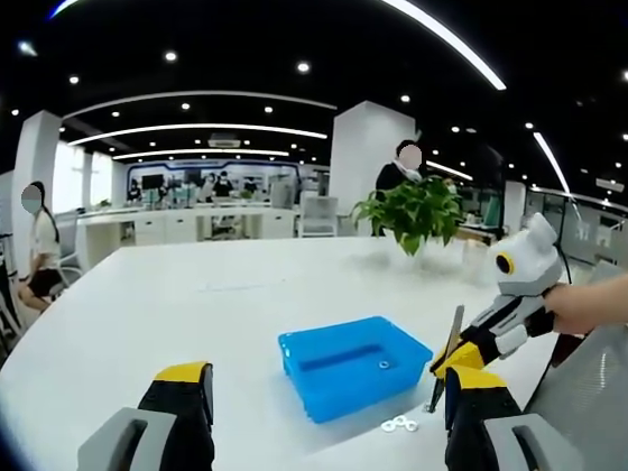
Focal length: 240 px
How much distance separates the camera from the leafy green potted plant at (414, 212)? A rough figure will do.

27 inches

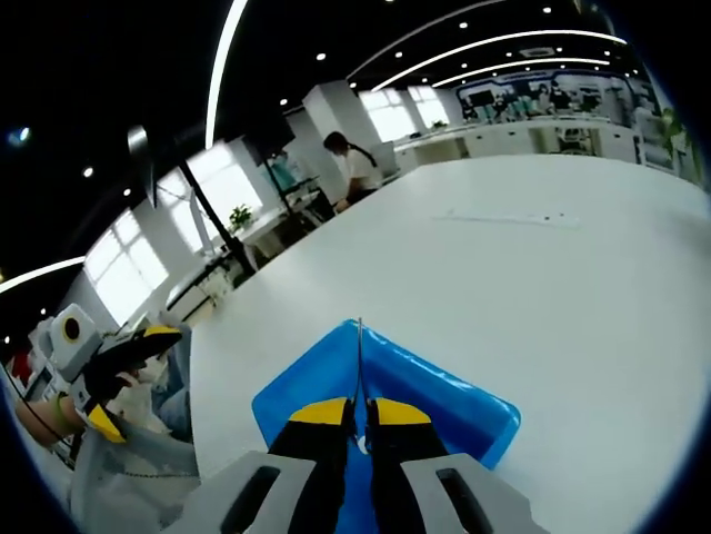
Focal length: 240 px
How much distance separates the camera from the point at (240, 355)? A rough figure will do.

13 inches

